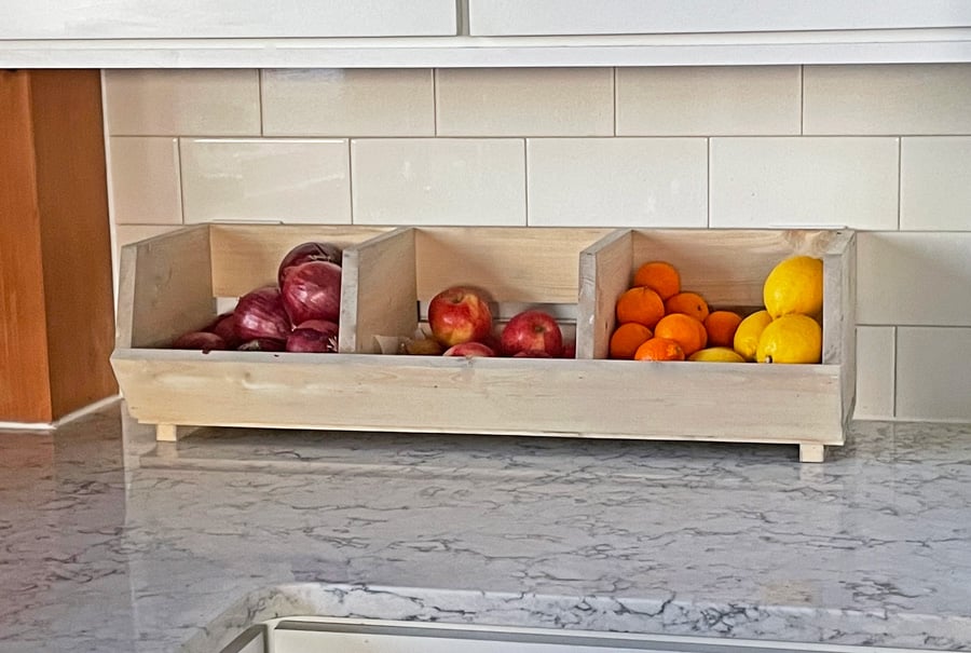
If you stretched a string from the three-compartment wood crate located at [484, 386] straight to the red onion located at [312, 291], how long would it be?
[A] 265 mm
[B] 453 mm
[A] 265 mm
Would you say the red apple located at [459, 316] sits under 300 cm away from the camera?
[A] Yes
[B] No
[A] Yes
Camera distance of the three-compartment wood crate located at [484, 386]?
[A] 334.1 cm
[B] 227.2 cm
[B] 227.2 cm
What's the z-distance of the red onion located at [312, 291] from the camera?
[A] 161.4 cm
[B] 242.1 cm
[B] 242.1 cm
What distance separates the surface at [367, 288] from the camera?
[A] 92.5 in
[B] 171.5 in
[A] 92.5 in
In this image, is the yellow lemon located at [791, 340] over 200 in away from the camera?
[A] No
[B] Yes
[A] No
